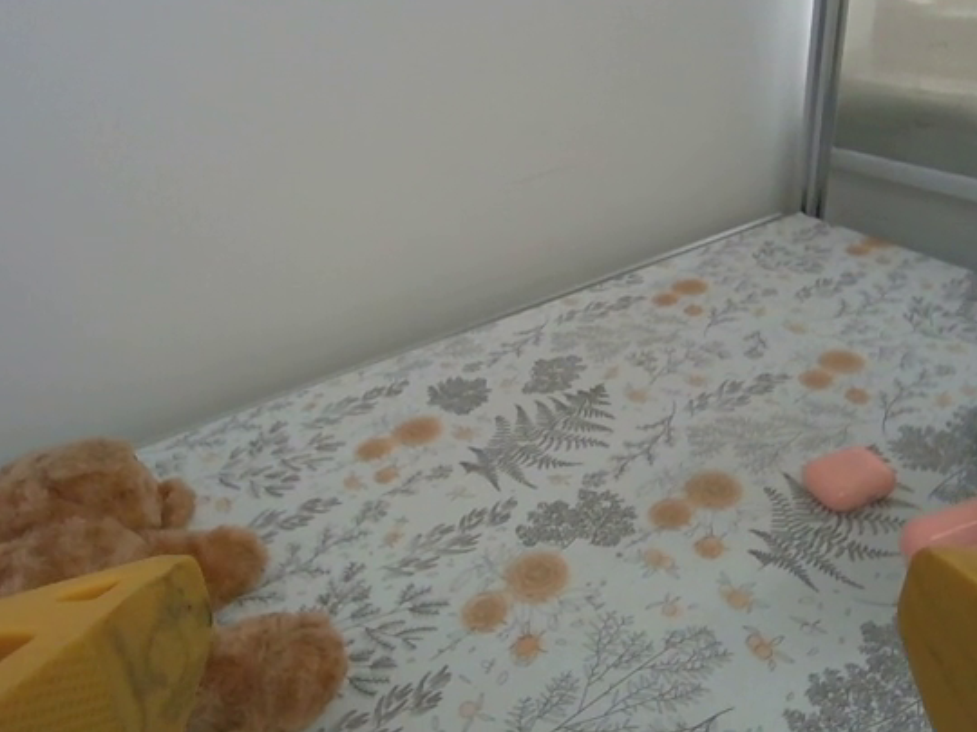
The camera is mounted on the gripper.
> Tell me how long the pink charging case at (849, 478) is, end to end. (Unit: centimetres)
It's about 5.8 centimetres long.
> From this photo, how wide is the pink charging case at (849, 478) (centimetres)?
The pink charging case at (849, 478): about 4.1 centimetres.
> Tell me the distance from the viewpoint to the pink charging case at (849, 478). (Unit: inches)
That's 19.4 inches.
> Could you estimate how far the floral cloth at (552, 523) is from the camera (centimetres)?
It's roughly 50.8 centimetres from the lens.
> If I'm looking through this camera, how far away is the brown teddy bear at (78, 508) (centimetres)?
Depth: 44.5 centimetres.
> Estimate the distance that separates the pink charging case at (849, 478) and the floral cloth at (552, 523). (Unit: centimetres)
Looks like 20.9 centimetres.
